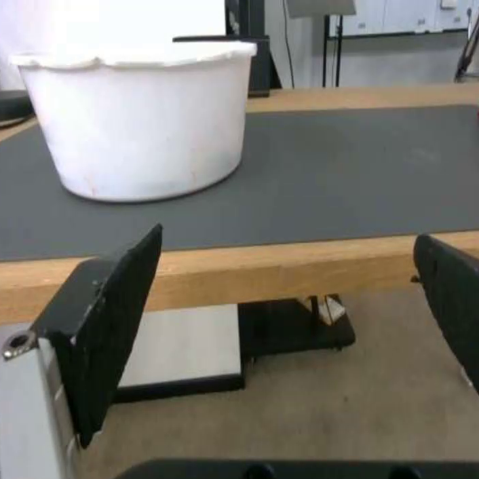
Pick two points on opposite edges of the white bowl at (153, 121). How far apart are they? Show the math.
Real size ≈ 18.2 cm
Edge pixels: (42, 130), (244, 115)
Apparent size = √((244 - 42)² + (130 - 115)²) = 203 px
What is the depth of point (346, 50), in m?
3.003
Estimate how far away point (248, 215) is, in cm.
28.4
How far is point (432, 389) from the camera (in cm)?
121.0
